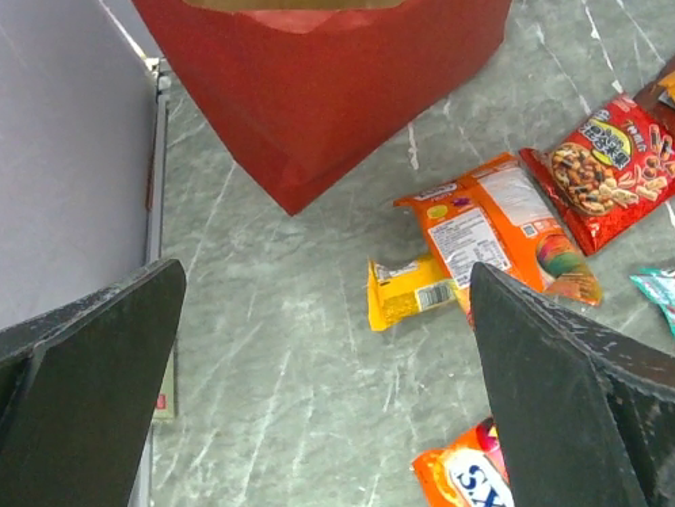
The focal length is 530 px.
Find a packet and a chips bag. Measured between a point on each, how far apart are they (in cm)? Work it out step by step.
Packet: at (620, 166), depth ≈ 48.8 cm
Chips bag: at (487, 216), depth ≈ 46.8 cm
Difference in the image plane ≈ 13.7 cm
Depth difference = 48.8 − 46.8 = 2.0 cm
Distance = √(difference in the image plane² + depth difference²) = √(13.7² + 2.0²) = 13.8 cm
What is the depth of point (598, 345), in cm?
8.6
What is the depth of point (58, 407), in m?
0.08
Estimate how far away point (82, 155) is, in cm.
50.5
